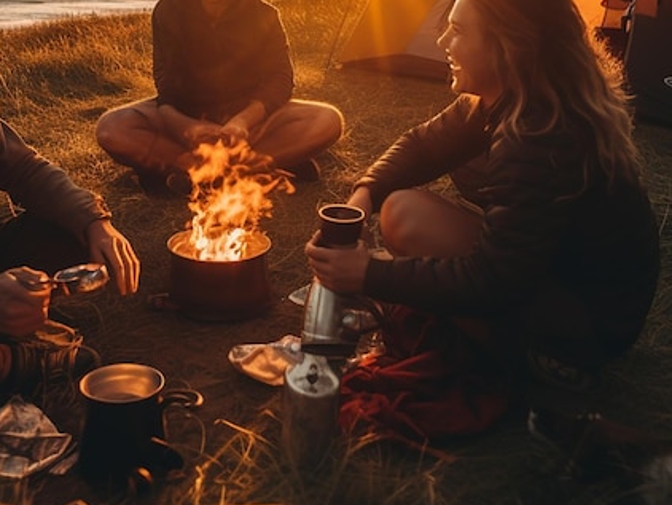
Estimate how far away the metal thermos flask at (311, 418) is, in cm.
239.8
